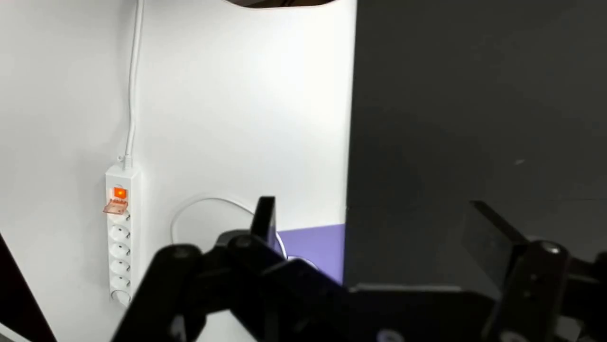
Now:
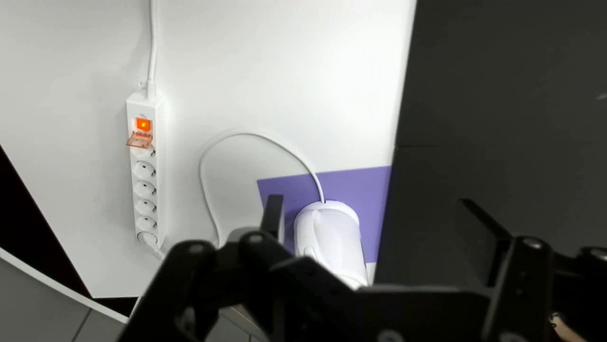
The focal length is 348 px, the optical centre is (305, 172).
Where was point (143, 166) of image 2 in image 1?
[119, 229]
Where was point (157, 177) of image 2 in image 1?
[131, 239]
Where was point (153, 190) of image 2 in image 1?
[128, 250]
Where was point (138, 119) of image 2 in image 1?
[116, 189]
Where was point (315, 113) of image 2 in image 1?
[273, 179]
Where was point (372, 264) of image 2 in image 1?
hidden
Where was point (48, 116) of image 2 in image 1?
[34, 186]
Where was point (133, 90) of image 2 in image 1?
[112, 164]
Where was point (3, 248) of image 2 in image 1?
out of view
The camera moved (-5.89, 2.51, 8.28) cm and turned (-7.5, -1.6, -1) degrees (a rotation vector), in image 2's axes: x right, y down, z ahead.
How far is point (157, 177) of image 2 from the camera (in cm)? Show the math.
Same point in image 1: (131, 239)
Lens distortion: small
Without the rotation = (131, 239) rotated by (7.5, 1.6, 1) degrees = (145, 189)
Parallax in x = 145 - 157 = -12 px
Pixels from centre = 145 - 305 = -160 px
Depth = (focal length * move right - pixels from centre * move ahead) / parallax = (348 * (-5.89) - (-160) * 8.28) / (-12) = (-2049.72 - (-1324.8)) / (-12) = -724.92 / (-12) = 60.4 cm
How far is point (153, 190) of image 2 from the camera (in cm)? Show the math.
Same point in image 1: (128, 250)
Lens distortion: small
Without the rotation = (128, 250) rotated by (7.5, 1.6, 1) degrees = (142, 200)
Parallax in x = 142 - 153 = -11 px
Pixels from centre = 142 - 305 = -163 px
Depth = (focal length * move right - pixels from centre * move ahead) / parallax = (348 * (-5.89) - (-163) * 8.28) / (-11) = (-2049.72 - (-1349.64)) / (-11) = -700.08 / (-11) = 63.6 cm
